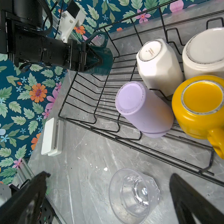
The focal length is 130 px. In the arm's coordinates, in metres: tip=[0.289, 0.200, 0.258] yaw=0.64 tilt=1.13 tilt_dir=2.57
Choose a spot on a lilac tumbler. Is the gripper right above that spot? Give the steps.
Lilac tumbler: at (143, 110)
Where the gripper would land: (176, 185)
Offset right in the image ≈ 0.008 m (measured in the arm's xy plane; from this camera angle, the point appears left of the landing spot)
Offset up in the image ≈ 0.096 m
Image right, in the arm's axes = (cos(yaw), sin(yaw)) = (cos(0.64), sin(0.64)) = (0.802, 0.597)
Image up, in the arm's axes = (-sin(yaw), cos(yaw)) = (-0.597, 0.802)
Move = offset right × image right + offset up × image up = 0.008 × (0.802, 0.597) + 0.096 × (-0.597, 0.802) = (-0.051, 0.082) m
New position = tip + move = (0.289, 0.200) + (-0.051, 0.082) = (0.238, 0.282) m
Length of the move = √((-0.051)² + 0.082²) = 0.097 m
Lined up (within 0.02 m)? 0.097 ≥ 0.02, so no
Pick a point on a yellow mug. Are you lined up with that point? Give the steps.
Yellow mug: at (203, 108)
Where the gripper would land: (176, 185)
Offset right in the image ≈ 0.084 m
Offset up in the image ≈ 0.082 m
Image right, in the arm's axes = (cos(yaw), sin(yaw)) = (cos(0.64), sin(0.64)) = (0.802, 0.597)
Image up, in the arm's axes = (-sin(yaw), cos(yaw)) = (-0.597, 0.802)
Move = offset right × image right + offset up × image up = 0.084 × (0.802, 0.597) + 0.082 × (-0.597, 0.802) = (0.018, 0.116) m
New position = tip + move = (0.289, 0.200) + (0.018, 0.116) = (0.307, 0.316) m
Length of the move = √(0.018² + 0.116²) = 0.117 m
Lined up (within 0.02 m)? 0.117 ≥ 0.02, so no
